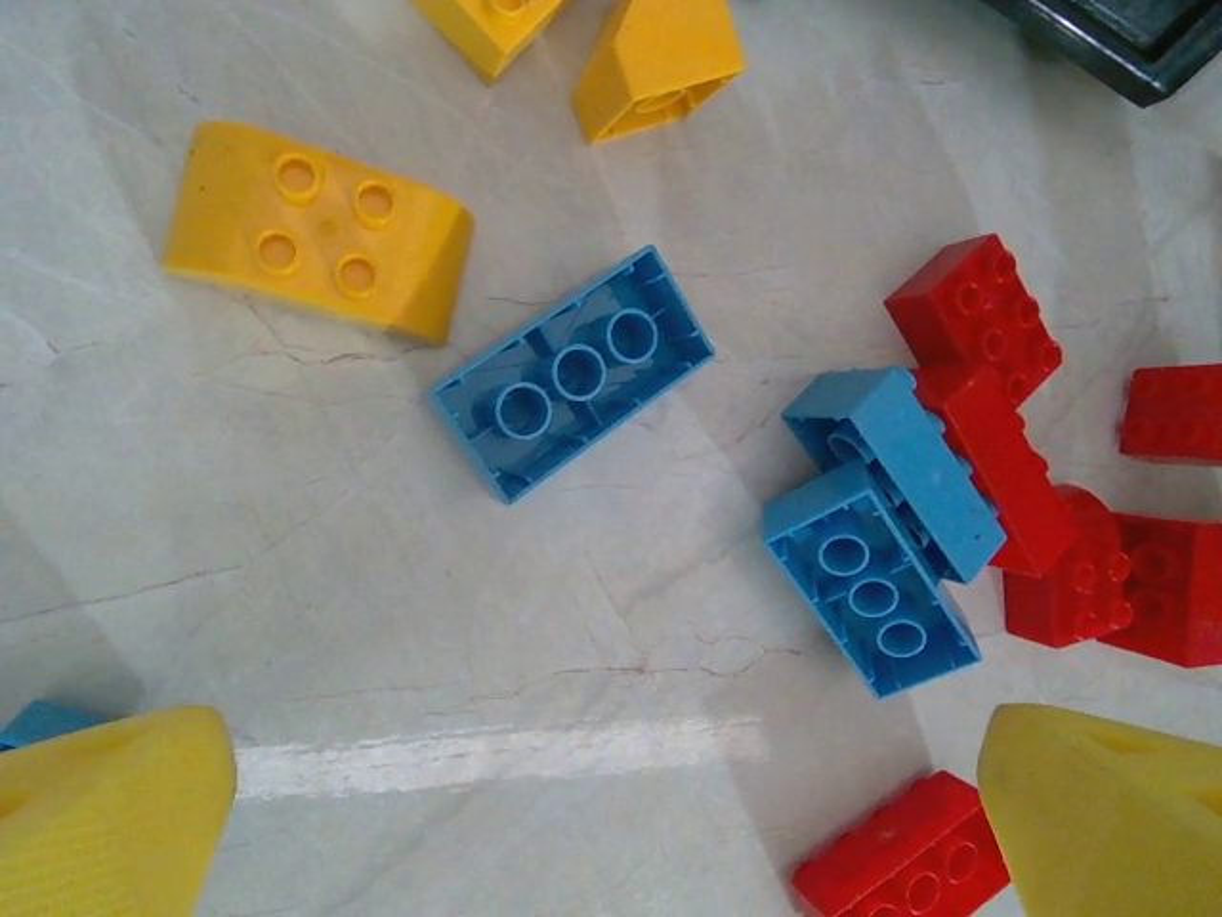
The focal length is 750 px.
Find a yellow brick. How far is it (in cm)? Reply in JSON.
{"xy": [281, 218], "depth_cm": 15.4}
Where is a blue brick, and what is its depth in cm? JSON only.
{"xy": [531, 402], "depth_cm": 17.5}
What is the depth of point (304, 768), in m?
0.180
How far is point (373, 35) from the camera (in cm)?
17.5
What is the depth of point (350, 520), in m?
0.180
